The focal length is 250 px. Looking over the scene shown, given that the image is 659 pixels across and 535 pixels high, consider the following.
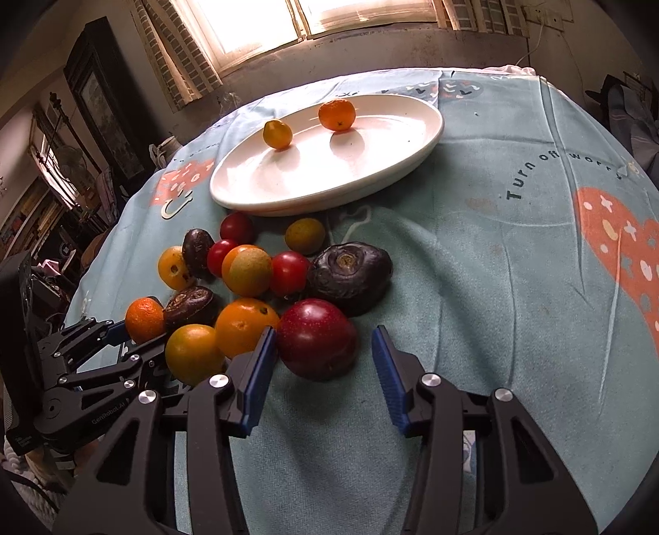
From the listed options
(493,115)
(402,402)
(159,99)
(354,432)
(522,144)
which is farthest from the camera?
(159,99)

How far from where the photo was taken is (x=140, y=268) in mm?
250

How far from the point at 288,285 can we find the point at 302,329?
43 millimetres

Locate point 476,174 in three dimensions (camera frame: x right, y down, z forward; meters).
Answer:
(0.122, -0.077, 0.170)

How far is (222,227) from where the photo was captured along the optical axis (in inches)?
7.85

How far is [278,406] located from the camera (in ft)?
0.385

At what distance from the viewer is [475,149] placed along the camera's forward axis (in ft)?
0.615

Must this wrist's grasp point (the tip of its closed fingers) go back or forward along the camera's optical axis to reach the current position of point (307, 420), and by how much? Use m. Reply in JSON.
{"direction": "back", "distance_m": 0.020}

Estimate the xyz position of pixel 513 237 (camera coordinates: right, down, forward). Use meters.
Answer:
(0.117, -0.019, 0.127)

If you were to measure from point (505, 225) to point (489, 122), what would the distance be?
16.6cm

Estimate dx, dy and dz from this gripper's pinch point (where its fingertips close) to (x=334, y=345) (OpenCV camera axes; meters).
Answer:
(0.002, -0.003, -0.022)

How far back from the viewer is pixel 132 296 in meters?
0.223

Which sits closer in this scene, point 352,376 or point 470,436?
point 470,436

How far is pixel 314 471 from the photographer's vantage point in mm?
90

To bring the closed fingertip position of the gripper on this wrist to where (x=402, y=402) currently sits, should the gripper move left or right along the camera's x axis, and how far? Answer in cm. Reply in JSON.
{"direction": "right", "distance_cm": 2.3}

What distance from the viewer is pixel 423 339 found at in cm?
11.5

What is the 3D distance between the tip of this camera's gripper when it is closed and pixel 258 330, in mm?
37

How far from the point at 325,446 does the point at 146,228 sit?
1.191 ft

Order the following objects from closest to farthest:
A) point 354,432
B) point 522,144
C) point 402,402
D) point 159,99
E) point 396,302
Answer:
point 402,402 → point 354,432 → point 396,302 → point 522,144 → point 159,99

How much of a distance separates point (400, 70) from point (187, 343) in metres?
0.615

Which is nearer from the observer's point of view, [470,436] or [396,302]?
[470,436]

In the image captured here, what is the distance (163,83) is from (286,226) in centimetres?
127.0

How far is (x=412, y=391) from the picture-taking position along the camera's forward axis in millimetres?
72

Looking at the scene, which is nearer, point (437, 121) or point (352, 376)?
point (352, 376)

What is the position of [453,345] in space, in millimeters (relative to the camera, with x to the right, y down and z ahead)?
(61, 37, 107)

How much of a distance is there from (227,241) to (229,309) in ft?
0.237

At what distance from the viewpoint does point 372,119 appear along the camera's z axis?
279mm
